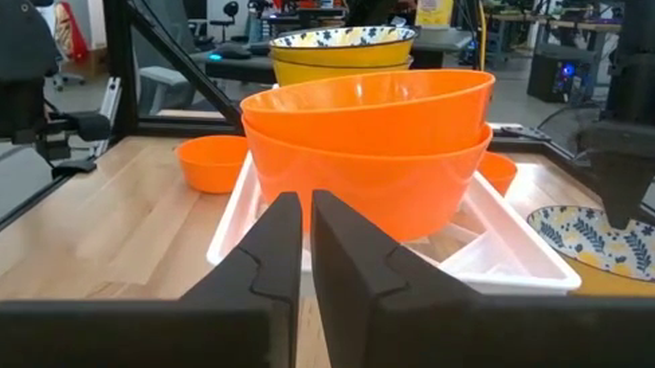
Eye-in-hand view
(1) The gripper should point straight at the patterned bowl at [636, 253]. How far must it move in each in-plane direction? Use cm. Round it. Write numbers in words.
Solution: right: thirty-three centimetres / down: eighteen centimetres
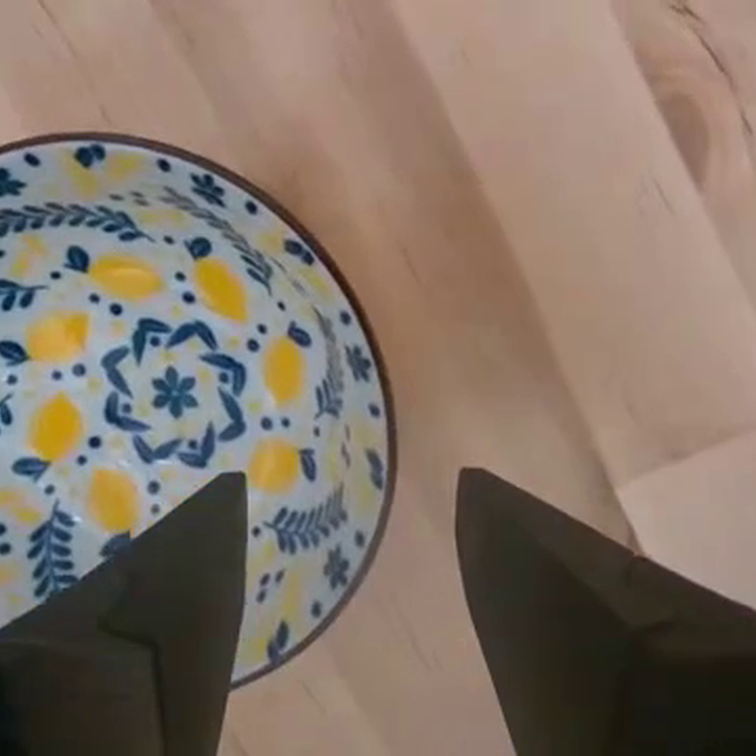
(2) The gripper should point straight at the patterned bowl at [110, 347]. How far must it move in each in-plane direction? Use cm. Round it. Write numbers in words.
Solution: left: six centimetres / up: zero centimetres
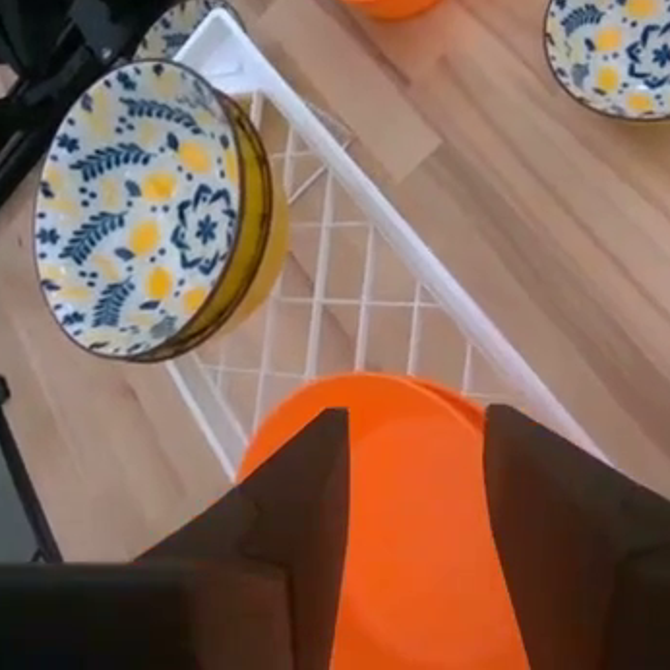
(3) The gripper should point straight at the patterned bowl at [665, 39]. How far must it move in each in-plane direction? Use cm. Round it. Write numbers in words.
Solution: right: seventeen centimetres / up: eight centimetres
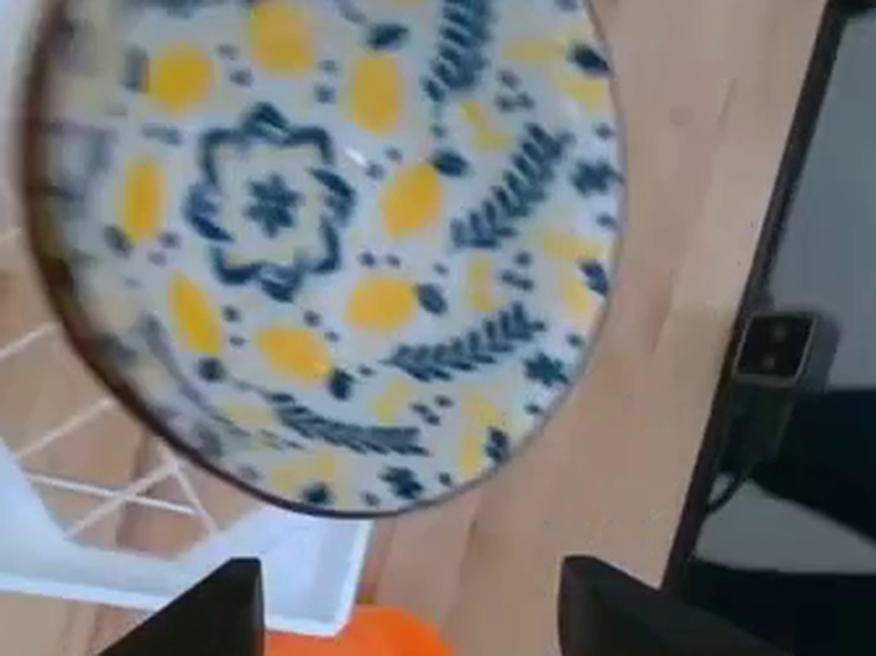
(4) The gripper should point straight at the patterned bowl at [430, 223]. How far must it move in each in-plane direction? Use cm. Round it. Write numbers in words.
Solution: right: one centimetre / up: four centimetres
